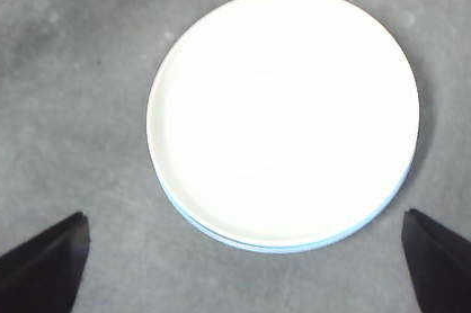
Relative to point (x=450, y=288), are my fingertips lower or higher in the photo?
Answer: Higher
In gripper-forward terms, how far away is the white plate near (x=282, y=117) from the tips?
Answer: About 27.2 cm
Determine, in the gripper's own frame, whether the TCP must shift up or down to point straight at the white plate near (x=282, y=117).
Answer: Down
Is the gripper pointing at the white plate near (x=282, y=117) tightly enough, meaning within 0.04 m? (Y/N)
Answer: N
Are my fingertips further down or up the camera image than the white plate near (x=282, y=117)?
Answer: Down
